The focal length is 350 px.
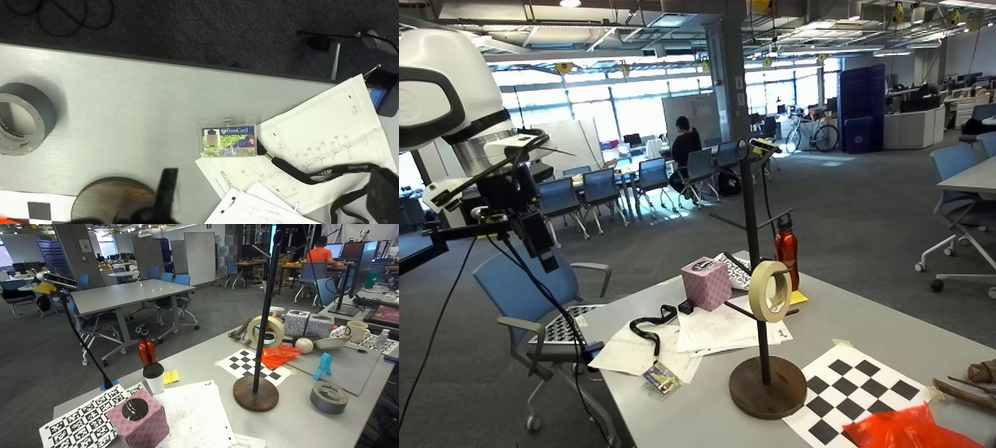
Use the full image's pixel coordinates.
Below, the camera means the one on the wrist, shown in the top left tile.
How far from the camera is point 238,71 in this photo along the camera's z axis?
0.549 metres

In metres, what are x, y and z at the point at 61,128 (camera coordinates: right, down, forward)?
(-0.224, 0.027, 0.575)

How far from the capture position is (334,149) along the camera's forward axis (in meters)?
0.590

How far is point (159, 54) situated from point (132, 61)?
0.747 metres

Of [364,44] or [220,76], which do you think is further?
[364,44]

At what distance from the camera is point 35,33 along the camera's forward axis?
124.6 centimetres

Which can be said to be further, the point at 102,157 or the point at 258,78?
the point at 102,157

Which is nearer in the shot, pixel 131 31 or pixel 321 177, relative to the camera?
pixel 321 177

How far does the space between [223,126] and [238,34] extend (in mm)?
740

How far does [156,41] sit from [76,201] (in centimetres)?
76.3

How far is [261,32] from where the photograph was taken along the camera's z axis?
124.4cm

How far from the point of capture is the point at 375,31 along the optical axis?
4.021 feet

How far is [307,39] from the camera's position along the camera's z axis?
124.2 cm

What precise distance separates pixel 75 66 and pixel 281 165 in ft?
1.200

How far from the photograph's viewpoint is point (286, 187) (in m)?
0.619

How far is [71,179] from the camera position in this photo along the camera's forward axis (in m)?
0.610

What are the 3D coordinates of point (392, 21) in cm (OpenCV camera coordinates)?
(66.7, -31.4, 123.1)
